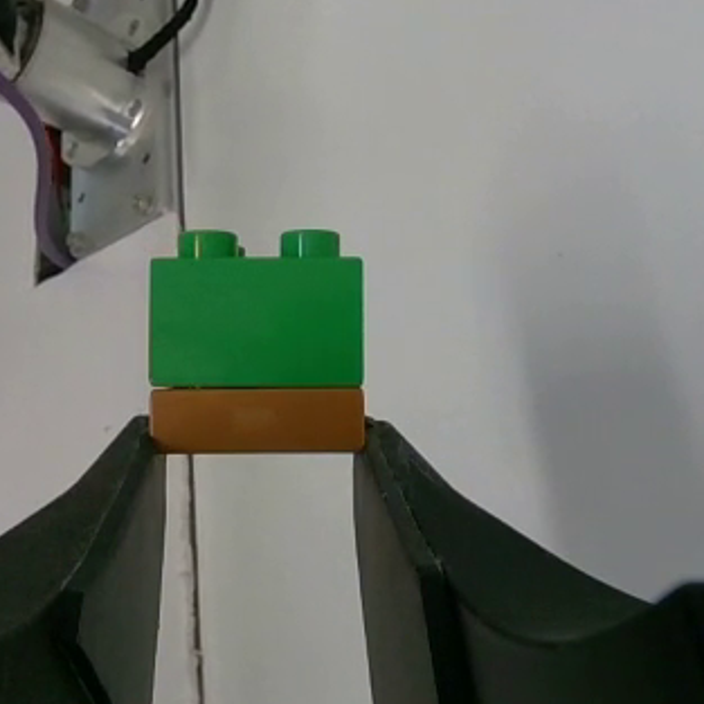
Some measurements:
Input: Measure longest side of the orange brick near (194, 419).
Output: 0.031 m
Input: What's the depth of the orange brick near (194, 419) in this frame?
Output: 0.131 m
